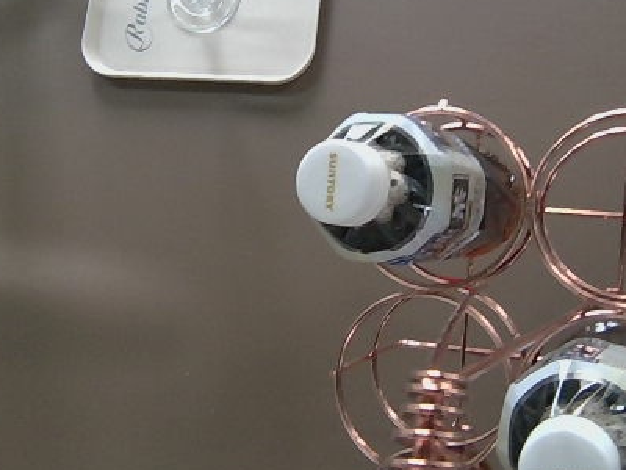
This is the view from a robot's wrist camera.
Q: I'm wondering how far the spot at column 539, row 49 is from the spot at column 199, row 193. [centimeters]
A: Around 31.4 centimeters
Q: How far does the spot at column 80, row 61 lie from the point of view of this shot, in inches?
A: Around 26.9 inches
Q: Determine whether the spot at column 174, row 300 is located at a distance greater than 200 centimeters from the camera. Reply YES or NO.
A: NO
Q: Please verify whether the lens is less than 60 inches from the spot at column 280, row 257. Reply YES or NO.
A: YES
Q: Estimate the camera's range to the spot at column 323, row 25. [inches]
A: Around 24.6 inches
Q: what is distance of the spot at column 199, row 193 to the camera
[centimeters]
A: Around 64.3 centimeters
